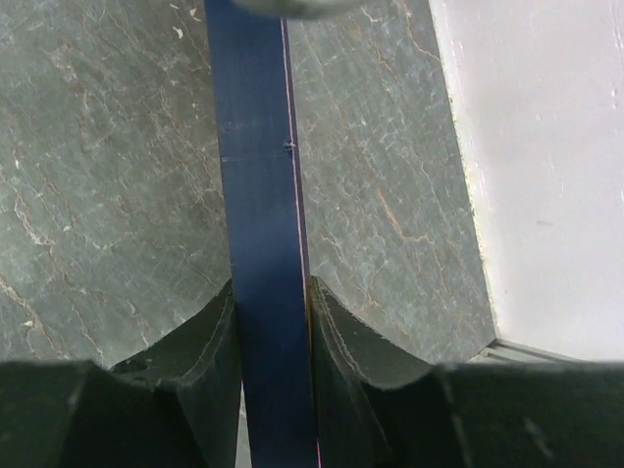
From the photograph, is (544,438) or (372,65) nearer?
(544,438)

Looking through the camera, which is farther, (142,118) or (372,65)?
(372,65)

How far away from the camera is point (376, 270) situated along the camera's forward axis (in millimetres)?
522

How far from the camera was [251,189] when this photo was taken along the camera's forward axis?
12.3 cm

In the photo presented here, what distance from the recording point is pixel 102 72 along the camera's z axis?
33.7 centimetres

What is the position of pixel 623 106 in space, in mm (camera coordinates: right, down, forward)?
(329, -135, 471)

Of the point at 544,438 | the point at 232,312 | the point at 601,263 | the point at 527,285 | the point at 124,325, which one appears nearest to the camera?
the point at 544,438

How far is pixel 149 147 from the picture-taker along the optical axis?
1.185ft

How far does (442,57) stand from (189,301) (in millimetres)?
459

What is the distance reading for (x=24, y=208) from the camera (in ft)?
1.011

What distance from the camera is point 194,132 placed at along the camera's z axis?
384mm

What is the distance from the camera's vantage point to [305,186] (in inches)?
18.01

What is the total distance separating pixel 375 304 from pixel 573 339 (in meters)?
0.305

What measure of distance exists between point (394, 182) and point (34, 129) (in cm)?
38.9

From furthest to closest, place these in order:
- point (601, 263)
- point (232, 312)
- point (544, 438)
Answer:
point (601, 263)
point (232, 312)
point (544, 438)

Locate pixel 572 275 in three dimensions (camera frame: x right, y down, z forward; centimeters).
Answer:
(34.1, 5.4, 58.0)

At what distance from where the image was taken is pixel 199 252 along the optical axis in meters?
0.391

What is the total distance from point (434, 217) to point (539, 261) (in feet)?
0.537

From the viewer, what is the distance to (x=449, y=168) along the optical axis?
59.5 cm

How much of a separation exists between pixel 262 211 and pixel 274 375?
49 millimetres

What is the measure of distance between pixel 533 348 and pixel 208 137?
57.3 cm

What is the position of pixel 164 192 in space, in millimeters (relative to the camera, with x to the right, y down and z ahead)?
(-132, -37, 370)

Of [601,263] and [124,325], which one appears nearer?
[124,325]
